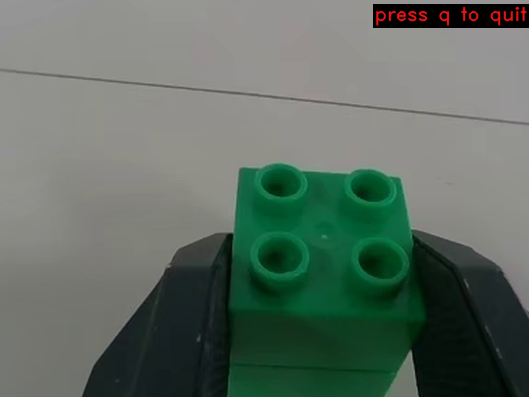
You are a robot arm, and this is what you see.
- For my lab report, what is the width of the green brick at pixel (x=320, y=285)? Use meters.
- 0.028 m
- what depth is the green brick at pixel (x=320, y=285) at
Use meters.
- 0.086 m
